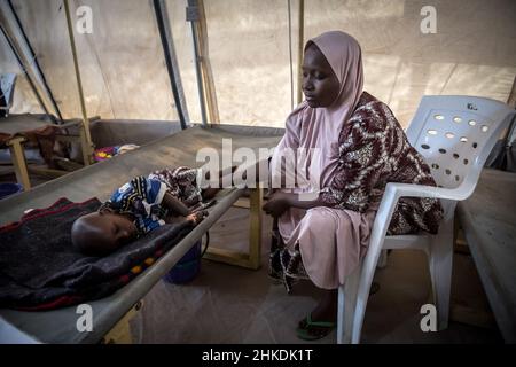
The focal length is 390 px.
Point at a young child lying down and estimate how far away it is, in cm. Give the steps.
Position in the image: (142, 210)
Edge pixels: (72, 241), (221, 176)
Apparent size = √((221 − 72)² + (241 − 176)²) = 163 px
Physical size ≈ 67.8 cm
Depth = focal length × physical size ÷ apparent size = 390 × 67.8 ÷ 163 = 162.2 cm
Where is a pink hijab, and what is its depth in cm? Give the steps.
Position in the image: (328, 117)
Edge pixels: (312, 188), (349, 34)
Apparent size = √((349 − 312)² + (188 − 34)²) = 158 px
Physical size ≈ 65.5 cm
Depth = focal length × physical size ÷ apparent size = 390 × 65.5 ÷ 158 = 161.7 cm
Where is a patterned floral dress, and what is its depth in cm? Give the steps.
Position in the image: (354, 202)
Edge pixels: (290, 289), (403, 131)
Apparent size = √((403 − 290)² + (289 − 131)²) = 194 px
Physical size ≈ 75.0 cm
Depth = focal length × physical size ÷ apparent size = 390 × 75.0 ÷ 194 = 150.8 cm
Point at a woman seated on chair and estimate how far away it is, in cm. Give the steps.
Position in the image: (339, 178)
Edge pixels: (321, 336), (353, 38)
Apparent size = √((353 − 321)² + (336 − 38)²) = 300 px
Physical size ≈ 117.5 cm
Depth = focal length × physical size ÷ apparent size = 390 × 117.5 ÷ 300 = 152.8 cm
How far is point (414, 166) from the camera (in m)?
1.564
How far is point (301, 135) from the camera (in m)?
1.808
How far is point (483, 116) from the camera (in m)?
1.606
